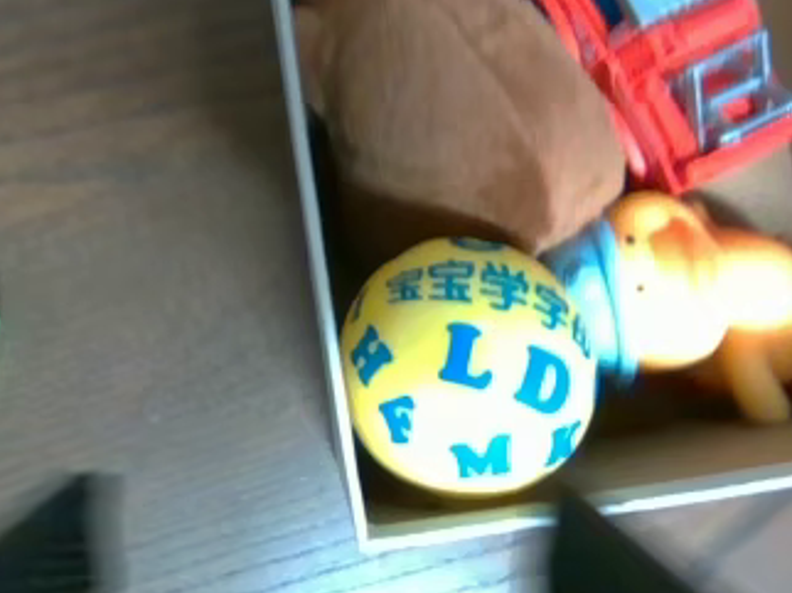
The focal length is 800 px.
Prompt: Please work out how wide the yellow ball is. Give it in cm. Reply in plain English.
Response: I'd put it at 5.7 cm.

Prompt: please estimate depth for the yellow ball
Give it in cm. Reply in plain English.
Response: 18.3 cm or so.

